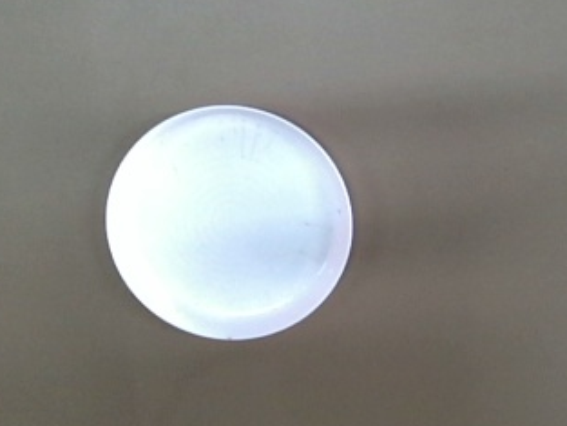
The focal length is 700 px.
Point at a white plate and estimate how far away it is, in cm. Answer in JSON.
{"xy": [227, 211], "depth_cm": 54.1}
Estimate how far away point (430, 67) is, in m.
0.517
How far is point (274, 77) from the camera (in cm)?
51.6
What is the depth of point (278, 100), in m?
0.521
